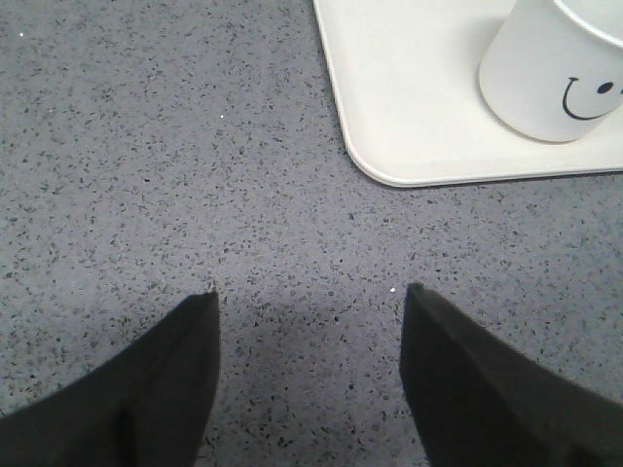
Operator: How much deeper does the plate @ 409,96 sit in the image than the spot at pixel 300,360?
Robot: 3.3 inches
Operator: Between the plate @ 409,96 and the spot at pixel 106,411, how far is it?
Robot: 11.2 inches
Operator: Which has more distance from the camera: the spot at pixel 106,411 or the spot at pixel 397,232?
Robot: The spot at pixel 397,232
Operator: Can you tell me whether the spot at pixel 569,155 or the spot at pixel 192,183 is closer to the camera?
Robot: The spot at pixel 192,183
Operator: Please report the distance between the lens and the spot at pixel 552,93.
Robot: 10.8 inches
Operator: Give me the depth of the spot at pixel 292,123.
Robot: 11.5 inches
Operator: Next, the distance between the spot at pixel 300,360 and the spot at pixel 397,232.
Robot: 3.5 inches
